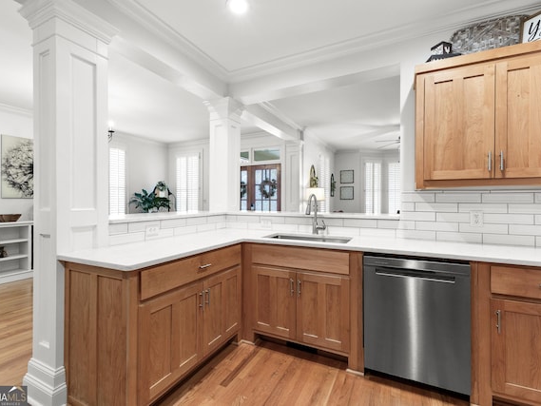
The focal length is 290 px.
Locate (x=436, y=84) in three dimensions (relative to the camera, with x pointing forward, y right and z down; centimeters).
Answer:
(198, 115, -82)

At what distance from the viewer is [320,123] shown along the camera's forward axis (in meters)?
5.74

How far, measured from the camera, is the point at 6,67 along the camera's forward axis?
3194mm

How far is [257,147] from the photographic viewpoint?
6.82 m

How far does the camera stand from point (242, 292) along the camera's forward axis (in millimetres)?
2397

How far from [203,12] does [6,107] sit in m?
4.22

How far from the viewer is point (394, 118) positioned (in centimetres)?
539

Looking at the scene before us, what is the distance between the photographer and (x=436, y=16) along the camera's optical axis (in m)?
2.25

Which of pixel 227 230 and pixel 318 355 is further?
pixel 227 230

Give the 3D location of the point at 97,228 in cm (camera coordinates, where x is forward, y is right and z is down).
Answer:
(191, -115, 17)

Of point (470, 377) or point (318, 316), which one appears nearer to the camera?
point (470, 377)

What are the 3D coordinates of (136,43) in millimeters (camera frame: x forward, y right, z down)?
(2233, -1042, -1242)

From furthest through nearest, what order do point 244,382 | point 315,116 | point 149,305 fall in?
point 315,116, point 244,382, point 149,305

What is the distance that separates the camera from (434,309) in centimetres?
174

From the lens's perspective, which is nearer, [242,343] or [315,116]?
[242,343]

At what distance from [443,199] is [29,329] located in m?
3.84

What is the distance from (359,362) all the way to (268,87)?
268 cm

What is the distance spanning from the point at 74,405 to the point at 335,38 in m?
3.27

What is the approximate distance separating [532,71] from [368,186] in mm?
6788

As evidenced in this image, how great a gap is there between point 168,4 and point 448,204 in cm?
263

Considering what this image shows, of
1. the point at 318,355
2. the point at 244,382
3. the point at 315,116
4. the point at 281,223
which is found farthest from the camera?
the point at 315,116

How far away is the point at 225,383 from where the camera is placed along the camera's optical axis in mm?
1901

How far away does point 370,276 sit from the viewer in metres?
1.93
